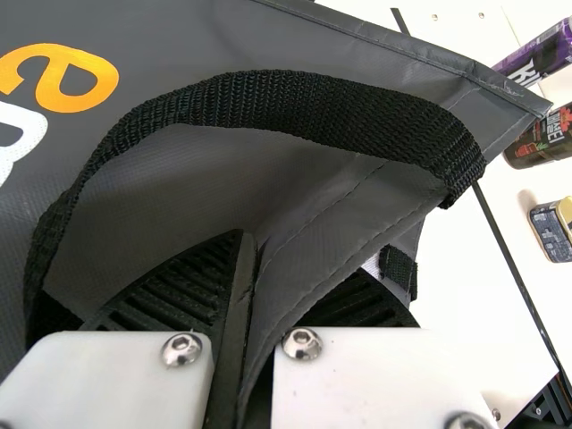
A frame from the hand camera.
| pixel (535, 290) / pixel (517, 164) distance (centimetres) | 19.7 |
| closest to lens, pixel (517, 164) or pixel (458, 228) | pixel (458, 228) |
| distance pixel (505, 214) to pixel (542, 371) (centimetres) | 22.3 |
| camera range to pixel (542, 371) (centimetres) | 47.7 |
